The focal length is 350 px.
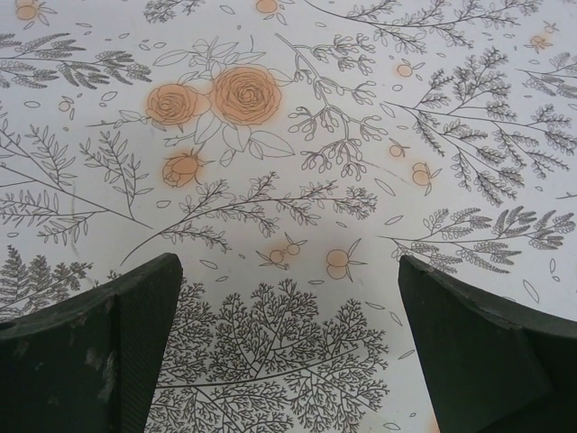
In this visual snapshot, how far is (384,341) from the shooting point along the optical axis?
0.17 metres

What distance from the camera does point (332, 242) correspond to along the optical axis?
18.1 cm

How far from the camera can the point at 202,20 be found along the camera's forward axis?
21.2 centimetres

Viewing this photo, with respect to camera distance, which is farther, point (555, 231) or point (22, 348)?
point (555, 231)

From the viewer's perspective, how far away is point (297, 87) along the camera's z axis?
204mm

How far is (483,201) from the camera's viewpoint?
0.634 ft

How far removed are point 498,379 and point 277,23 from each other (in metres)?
0.21

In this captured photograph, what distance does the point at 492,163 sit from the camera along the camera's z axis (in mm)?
200

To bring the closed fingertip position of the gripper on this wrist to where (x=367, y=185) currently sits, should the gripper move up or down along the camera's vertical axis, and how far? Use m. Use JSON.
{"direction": "up", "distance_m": 0.036}

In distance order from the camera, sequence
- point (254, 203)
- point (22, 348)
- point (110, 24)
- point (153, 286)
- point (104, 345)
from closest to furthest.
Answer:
point (22, 348) < point (104, 345) < point (153, 286) < point (254, 203) < point (110, 24)

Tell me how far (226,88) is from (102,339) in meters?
0.15

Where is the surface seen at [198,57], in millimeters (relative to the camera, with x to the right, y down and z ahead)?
(-50, -93, 205)

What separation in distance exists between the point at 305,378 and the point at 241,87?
0.515ft

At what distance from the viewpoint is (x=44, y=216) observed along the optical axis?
0.568ft

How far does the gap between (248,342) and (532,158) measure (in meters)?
0.19

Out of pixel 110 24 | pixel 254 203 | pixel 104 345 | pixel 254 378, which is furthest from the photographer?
pixel 110 24

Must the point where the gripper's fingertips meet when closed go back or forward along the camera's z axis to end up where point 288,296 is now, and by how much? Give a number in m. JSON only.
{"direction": "forward", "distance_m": 0.022}

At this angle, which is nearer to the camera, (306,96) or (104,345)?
(104,345)

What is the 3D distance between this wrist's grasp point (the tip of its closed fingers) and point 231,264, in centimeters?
3.7

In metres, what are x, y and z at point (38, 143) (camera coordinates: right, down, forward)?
(-0.129, -0.038, 0.183)

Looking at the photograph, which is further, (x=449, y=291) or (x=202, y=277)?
(x=202, y=277)

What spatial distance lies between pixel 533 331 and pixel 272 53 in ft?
0.63

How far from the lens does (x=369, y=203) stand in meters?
0.19

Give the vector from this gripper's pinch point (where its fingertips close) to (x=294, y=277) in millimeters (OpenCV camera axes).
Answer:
(3, 11, 25)

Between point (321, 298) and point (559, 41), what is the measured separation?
0.757 feet

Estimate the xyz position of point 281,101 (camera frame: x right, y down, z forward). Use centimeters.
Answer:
(-0.2, -6.6, 20.1)

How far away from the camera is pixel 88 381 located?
8.4cm
